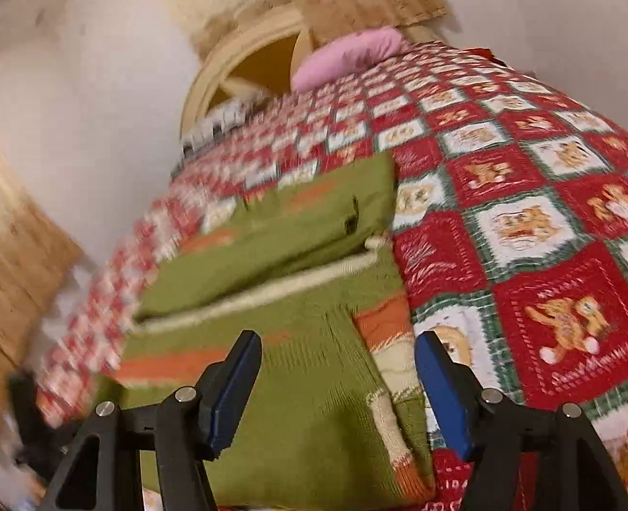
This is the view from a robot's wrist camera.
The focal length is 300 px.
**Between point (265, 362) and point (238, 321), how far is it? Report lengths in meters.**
0.073 meters

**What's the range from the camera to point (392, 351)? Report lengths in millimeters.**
172 millimeters

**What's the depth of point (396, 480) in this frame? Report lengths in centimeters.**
11.5 centimeters

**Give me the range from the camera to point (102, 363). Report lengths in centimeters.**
44.0 centimeters

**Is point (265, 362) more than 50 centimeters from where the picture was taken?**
no

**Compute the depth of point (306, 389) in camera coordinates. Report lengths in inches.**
7.4 inches

